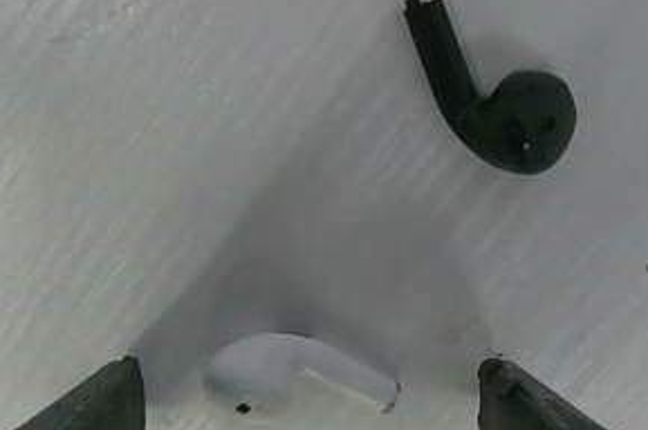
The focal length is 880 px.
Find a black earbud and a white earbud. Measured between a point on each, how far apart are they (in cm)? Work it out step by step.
Black earbud: pixel (519, 128), depth ≈ 12.9 cm
White earbud: pixel (250, 377), depth ≈ 15.2 cm
Gap in the image plane ≈ 5.7 cm
Depth gap = 15.2 - 12.9 = 2.3 cm
Distance = √(gap in the image plane² + depth gap²) = √(5.7² + 2.3²) = 6.1 cm
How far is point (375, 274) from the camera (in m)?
0.146
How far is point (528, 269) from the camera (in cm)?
14.7
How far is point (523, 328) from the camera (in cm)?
15.0
